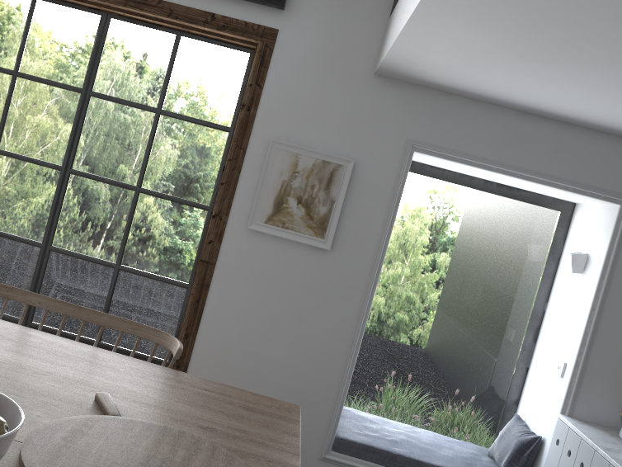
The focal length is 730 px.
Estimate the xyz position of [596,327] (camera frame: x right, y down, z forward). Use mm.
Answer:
(1403, 464, 3772)

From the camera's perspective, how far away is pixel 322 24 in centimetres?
367

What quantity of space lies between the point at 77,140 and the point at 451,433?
273 centimetres

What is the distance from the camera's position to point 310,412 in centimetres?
378

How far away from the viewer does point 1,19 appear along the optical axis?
3.78 m

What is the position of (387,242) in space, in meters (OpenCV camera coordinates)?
(0.38, 0.05, 3.74)

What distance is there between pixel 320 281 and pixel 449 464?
1154 millimetres

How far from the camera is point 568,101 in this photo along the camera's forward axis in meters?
3.19

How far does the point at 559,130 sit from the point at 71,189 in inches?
99.9

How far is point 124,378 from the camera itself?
2.36 meters

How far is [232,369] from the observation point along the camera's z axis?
376 cm

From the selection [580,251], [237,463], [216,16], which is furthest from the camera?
[580,251]

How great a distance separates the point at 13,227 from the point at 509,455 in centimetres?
290

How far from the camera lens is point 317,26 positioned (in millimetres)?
3668

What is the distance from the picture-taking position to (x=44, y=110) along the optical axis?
12.5ft

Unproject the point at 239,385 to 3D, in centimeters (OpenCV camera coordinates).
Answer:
(-37, 78, 377)

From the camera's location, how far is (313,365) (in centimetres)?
377

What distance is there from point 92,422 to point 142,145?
221cm

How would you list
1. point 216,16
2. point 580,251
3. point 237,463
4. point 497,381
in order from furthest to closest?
1. point 497,381
2. point 580,251
3. point 216,16
4. point 237,463

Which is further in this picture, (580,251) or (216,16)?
(580,251)

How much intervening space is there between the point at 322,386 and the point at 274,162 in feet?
3.83

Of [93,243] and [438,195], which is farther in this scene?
[438,195]

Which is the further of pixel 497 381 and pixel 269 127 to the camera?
pixel 497 381
